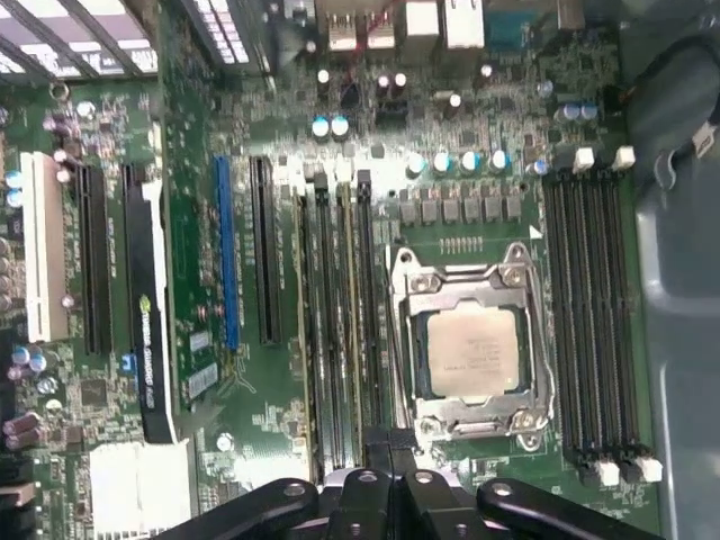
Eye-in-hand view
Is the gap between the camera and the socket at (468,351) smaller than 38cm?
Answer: yep
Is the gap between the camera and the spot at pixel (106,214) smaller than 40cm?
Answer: yep
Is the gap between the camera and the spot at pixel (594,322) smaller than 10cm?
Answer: nope
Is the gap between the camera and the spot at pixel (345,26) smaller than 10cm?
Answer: nope
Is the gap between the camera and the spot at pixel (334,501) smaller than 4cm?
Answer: nope
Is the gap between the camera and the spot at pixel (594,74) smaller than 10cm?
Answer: nope
